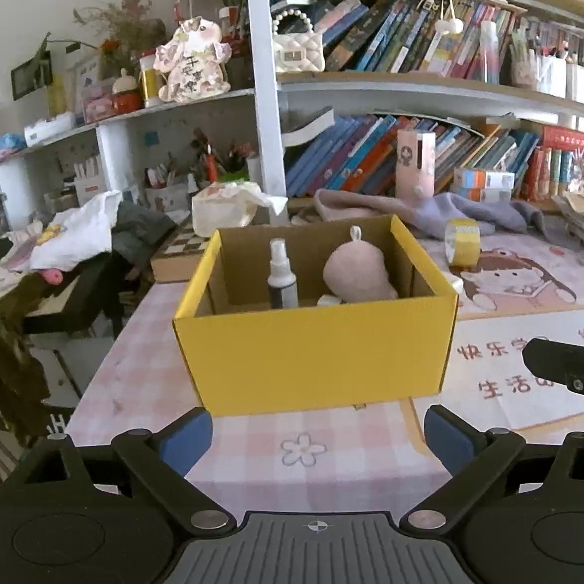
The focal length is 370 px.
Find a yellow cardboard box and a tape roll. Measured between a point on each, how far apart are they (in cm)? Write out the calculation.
Yellow cardboard box: at (253, 358), depth ~ 31.3 cm
Tape roll: at (463, 237), depth ~ 54.7 cm
Offset across the image ~ 32.8 cm
Depth offset = 54.7 - 31.3 = 23.4 cm
Total distance = sqrt(offset across the image**2 + depth offset**2) = sqrt(32.8**2 + 23.4**2) = 40.3 cm
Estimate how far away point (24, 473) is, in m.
0.062
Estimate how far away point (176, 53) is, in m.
0.541
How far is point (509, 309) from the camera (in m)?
0.484
